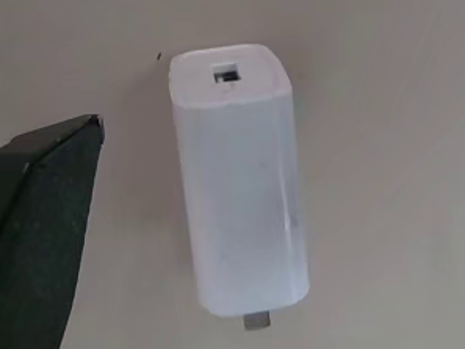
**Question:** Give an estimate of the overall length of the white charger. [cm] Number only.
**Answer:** 5.5

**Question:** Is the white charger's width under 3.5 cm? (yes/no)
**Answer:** Yes.

